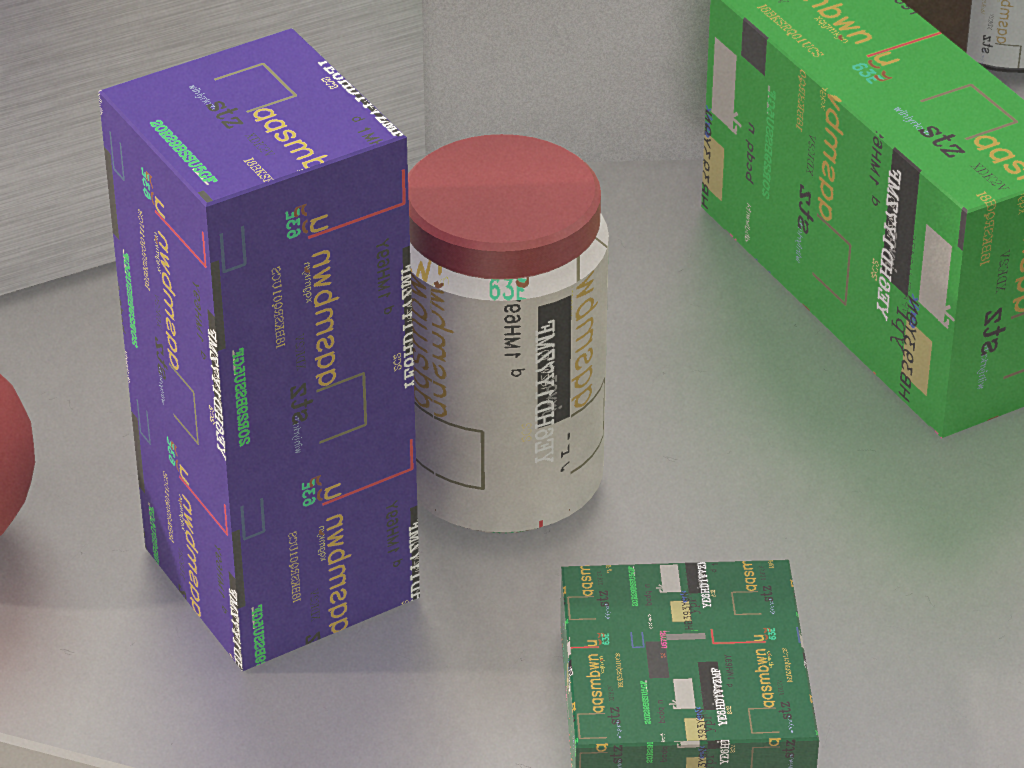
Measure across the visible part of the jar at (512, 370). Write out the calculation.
Real size: about 13.9 cm
Edges: (506, 134), (517, 532)
Size in the image = sqrt((517 - 506)^2 + (532 - 134)^2) = 398 px
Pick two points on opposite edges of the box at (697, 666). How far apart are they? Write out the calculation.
Real size: about 7.8 cm
Edges: (564, 670), (805, 663)
Size in the image = sqrt((805 - 564)^2 + (670 - 663)^2) = 241 px
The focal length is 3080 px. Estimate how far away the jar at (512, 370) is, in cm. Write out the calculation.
Depth = focal length * real size / size in the image = 3080 * 13.9 / 398 = 107.6 cm
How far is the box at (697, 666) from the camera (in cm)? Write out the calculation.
Depth = focal length * real size / size in the image = 3080 * 7.8 / 241 = 99.7 cm
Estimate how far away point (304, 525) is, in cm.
100.6
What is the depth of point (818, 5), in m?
1.16
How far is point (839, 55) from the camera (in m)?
1.14
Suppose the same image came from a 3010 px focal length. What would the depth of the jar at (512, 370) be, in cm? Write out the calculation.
Depth = focal length * real size / size in the image = 3010 * 13.9 / 398 = 105.1 cm
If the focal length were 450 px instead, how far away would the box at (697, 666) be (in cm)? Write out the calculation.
Depth = focal length * real size / size in the image = 450 * 7.8 / 241 = 14.6 cm
